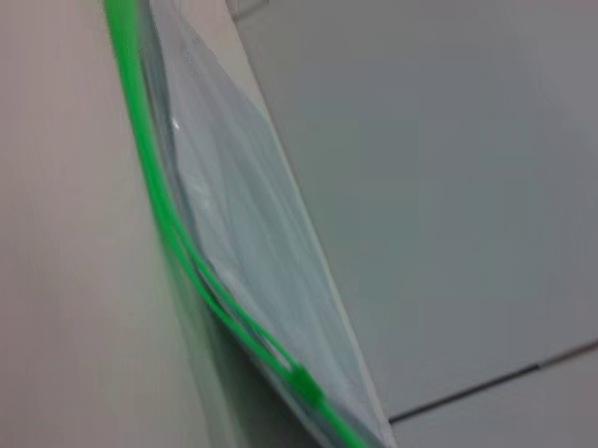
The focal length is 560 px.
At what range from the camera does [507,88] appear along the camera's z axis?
1.690ft

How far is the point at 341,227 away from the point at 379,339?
0.113 metres

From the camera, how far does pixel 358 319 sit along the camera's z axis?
21.27 inches

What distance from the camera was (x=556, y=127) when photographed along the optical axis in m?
0.500

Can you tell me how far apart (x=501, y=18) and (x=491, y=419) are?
0.358m

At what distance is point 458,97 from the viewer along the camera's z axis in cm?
52.7

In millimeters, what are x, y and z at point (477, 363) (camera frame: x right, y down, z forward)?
(154, 123, 507)

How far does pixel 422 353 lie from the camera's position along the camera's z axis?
0.522 meters

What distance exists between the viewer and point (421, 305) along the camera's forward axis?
1.726 feet

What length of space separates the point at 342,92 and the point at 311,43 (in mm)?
62

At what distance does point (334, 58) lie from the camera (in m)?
0.564

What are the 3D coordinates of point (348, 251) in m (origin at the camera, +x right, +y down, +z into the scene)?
(0.042, 0.025, 0.549)

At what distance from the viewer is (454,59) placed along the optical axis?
530 millimetres

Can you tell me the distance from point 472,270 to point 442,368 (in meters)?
0.093
